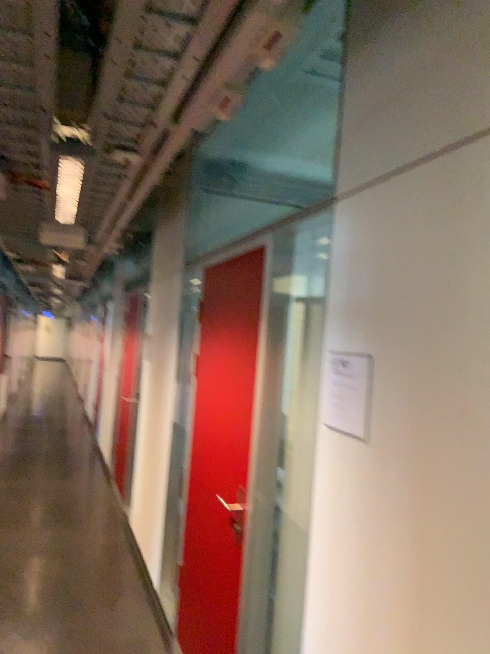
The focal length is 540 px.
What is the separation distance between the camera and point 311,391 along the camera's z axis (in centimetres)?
199

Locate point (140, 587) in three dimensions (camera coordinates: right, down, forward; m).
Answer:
(-0.71, 1.84, 3.73)

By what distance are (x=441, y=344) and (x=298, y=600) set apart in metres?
1.25

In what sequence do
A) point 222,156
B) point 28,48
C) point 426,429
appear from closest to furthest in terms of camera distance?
point 426,429 < point 28,48 < point 222,156

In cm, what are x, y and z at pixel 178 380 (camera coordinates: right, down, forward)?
(-46, 43, 384)

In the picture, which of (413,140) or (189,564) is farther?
(189,564)

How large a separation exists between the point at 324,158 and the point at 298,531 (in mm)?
2760

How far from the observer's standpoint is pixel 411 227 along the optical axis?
127 centimetres

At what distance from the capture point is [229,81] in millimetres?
1236

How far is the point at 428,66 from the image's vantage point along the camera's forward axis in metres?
1.27

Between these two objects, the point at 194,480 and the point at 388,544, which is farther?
the point at 194,480

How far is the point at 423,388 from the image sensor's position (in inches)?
45.6

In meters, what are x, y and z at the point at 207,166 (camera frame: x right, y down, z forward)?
(-0.25, -1.04, 3.66)

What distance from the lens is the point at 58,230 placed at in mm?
2984

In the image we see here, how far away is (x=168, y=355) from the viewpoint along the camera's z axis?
13.6ft

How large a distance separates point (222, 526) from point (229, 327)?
923 mm

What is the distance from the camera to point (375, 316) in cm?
140

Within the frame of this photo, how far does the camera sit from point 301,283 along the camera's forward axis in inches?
79.6

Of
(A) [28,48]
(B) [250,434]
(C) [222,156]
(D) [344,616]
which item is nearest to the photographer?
(A) [28,48]

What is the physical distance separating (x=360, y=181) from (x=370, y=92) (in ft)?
0.84

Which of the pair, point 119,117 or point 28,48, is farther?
point 119,117

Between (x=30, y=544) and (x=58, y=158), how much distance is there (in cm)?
355

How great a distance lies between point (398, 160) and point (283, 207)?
3.19 metres
